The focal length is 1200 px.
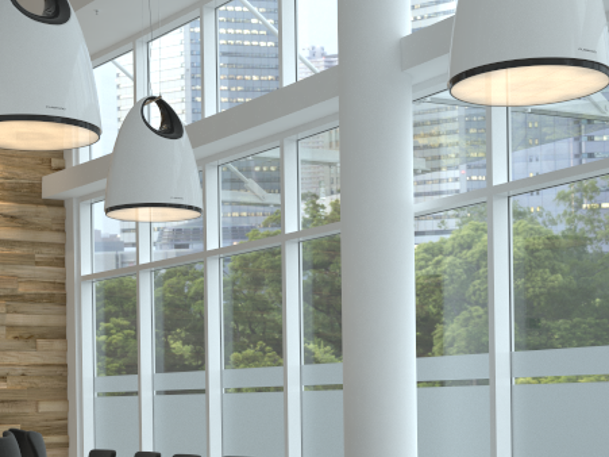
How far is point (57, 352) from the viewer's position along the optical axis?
16.6 m

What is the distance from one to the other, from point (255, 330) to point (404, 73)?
3.89 m

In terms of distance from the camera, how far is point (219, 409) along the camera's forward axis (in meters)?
14.0

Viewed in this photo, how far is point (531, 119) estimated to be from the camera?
33.6 ft

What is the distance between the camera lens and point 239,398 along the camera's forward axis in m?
13.7

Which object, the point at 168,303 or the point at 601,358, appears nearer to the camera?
the point at 601,358

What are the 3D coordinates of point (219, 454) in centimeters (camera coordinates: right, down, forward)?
(-100, 265, 1390)

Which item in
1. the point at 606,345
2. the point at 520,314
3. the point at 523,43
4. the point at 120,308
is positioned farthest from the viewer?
the point at 120,308

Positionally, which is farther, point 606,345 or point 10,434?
point 10,434

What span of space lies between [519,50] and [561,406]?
13.7ft

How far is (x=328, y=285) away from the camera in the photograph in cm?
1249

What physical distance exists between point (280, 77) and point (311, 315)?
2.58 meters

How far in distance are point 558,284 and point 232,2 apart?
620 cm

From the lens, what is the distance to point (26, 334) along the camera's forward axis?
645 inches

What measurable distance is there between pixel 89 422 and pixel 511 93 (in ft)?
35.7

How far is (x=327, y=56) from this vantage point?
12801 mm

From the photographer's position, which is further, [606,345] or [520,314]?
[520,314]

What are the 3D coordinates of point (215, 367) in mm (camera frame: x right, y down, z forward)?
(-1050, 1625, 14031)

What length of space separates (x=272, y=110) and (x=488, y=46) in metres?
6.31

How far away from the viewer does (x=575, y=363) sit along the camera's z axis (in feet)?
31.4

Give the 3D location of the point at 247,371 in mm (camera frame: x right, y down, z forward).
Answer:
(-647, 1622, 13607)

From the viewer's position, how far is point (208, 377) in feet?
45.8

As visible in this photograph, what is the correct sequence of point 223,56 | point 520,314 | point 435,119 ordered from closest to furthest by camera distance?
1. point 520,314
2. point 435,119
3. point 223,56
